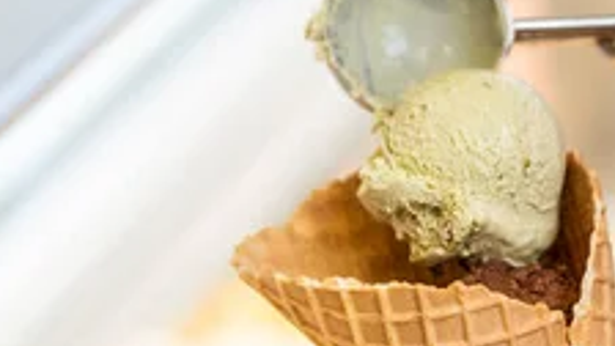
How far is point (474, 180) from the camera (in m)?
0.737
